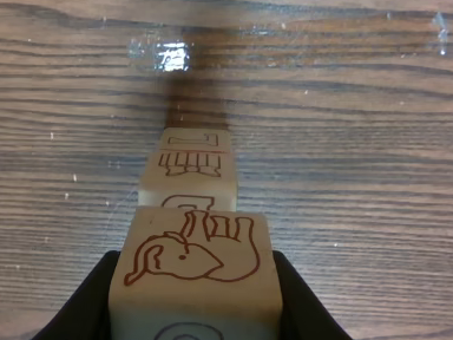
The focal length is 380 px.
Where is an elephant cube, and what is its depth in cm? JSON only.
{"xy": [195, 289], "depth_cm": 7.2}
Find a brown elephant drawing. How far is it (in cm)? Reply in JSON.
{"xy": [186, 254], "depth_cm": 8.1}
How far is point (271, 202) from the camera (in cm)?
18.1
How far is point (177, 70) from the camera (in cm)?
16.6
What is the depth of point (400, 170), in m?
0.17
